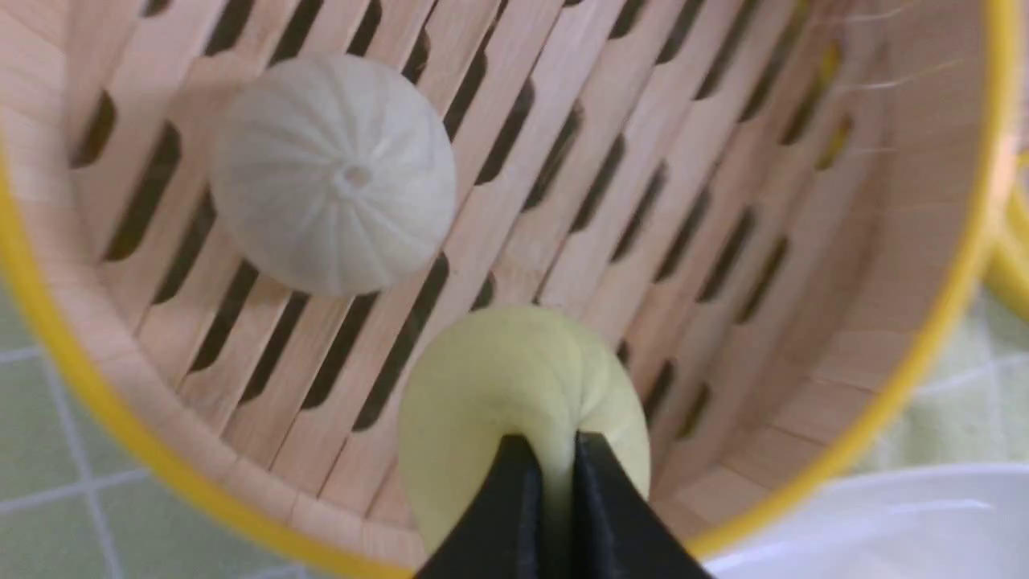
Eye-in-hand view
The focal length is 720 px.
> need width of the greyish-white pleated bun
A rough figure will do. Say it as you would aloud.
Five centimetres.
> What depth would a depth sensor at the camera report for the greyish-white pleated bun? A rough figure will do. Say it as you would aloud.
Fifteen centimetres.
